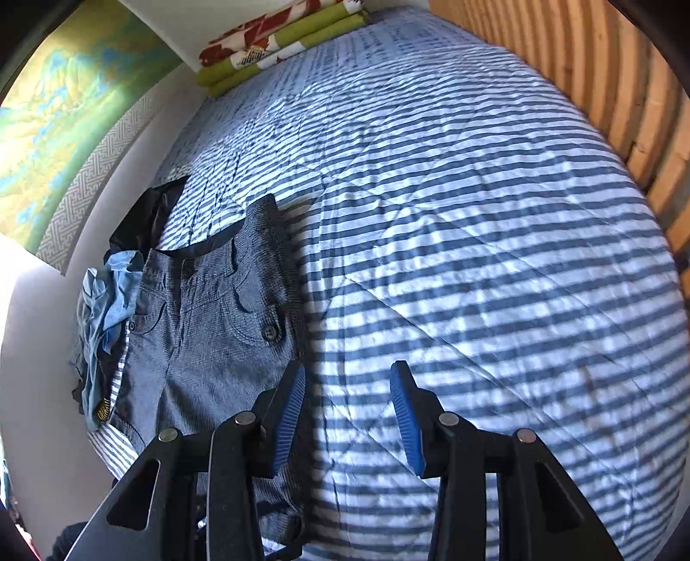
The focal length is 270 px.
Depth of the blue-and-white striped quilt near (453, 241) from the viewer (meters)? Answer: 0.224 m
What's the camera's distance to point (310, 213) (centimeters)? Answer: 31.6 cm
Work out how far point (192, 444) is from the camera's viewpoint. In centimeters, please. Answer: 6.8 cm
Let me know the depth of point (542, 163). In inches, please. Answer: 8.2 in
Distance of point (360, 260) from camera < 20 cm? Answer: no
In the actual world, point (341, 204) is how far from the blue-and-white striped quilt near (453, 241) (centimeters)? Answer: 14.1 cm
